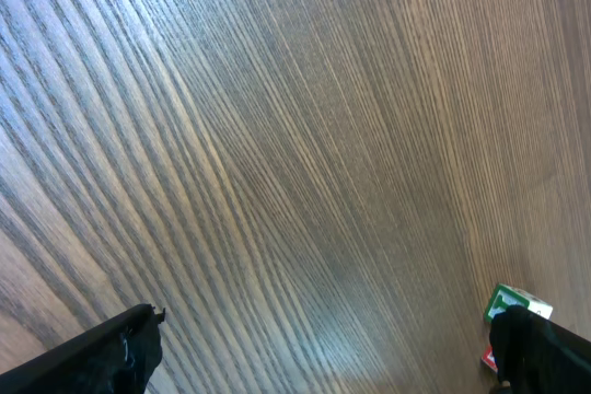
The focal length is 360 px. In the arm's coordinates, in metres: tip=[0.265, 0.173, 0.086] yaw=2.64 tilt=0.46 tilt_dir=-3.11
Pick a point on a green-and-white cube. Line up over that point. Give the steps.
Green-and-white cube: pixel (509, 296)
Spot straight below the gripper: (255, 221)
Gap right in the picture ≈ 0.185 m
Gap up in the picture ≈ -0.077 m
Picture right, in the arm's axes = (cos(yaw), sin(yaw)) = (cos(2.64), sin(2.64)) = (-0.877, 0.481)
Picture up, in the arm's axes = (-sin(yaw), cos(yaw)) = (-0.481, -0.877)
Move = gap right × picture right + gap up × picture up = 0.185 × (-0.877, 0.481) + (-0.077) × (-0.481, -0.877) = (-0.125, 0.157) m
New position = tip + move = (0.265, 0.173) + (-0.125, 0.157) = (0.140, 0.330) m
Distance to move = √((-0.125)² + 0.157²) = 0.201 m
Already lined up (within 0.02 m)? 0.201 ≥ 0.02, so no
